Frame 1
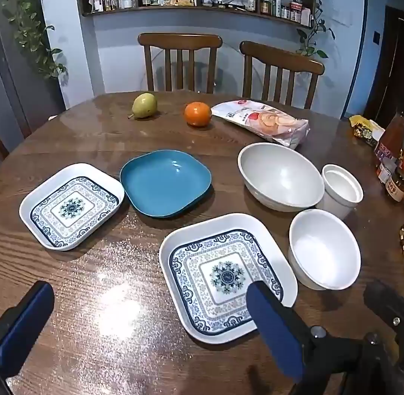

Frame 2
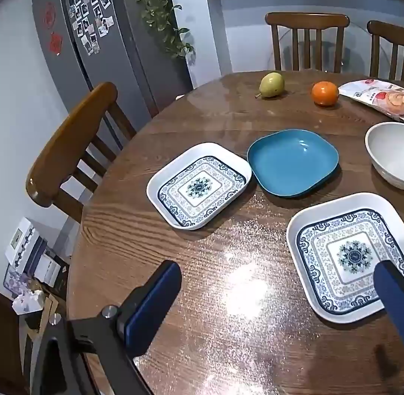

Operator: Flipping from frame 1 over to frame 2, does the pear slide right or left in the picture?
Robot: right
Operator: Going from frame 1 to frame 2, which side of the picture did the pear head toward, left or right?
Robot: right
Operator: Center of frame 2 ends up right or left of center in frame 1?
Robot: left
